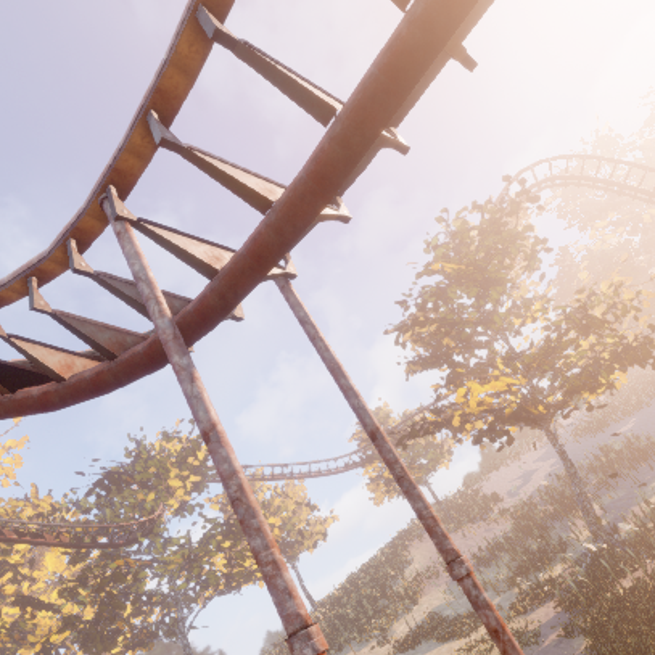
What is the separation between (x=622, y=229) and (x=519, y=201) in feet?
131

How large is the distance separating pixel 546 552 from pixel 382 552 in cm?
2428

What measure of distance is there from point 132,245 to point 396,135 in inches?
109

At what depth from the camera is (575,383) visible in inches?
780

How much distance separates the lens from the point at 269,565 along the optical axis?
113 inches

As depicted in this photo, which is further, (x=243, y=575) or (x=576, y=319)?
(x=243, y=575)

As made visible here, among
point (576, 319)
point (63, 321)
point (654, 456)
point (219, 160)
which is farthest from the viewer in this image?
point (654, 456)

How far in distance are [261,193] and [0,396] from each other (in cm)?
444

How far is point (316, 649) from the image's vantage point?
2.61 meters

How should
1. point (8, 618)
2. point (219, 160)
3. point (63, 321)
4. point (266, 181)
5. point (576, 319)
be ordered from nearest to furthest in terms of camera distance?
point (219, 160)
point (266, 181)
point (63, 321)
point (576, 319)
point (8, 618)

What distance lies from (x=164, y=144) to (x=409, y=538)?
50380 millimetres

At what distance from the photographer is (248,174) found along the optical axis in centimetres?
461

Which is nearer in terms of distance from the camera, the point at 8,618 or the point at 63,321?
the point at 63,321

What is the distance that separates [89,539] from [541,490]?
3127 cm

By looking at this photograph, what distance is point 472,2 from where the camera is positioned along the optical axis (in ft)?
12.0

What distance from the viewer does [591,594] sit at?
1825 centimetres

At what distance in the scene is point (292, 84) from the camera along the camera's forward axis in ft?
13.0

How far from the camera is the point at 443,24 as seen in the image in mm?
3687

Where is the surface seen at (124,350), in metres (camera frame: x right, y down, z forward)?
(-2.34, 0.27, 5.80)

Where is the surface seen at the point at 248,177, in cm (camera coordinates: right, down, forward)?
(-69, -127, 455)

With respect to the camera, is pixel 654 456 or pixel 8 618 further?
pixel 8 618

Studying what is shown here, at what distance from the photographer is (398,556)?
4382cm

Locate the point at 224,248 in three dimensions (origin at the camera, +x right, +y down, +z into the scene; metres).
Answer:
(-1.06, -0.78, 5.25)
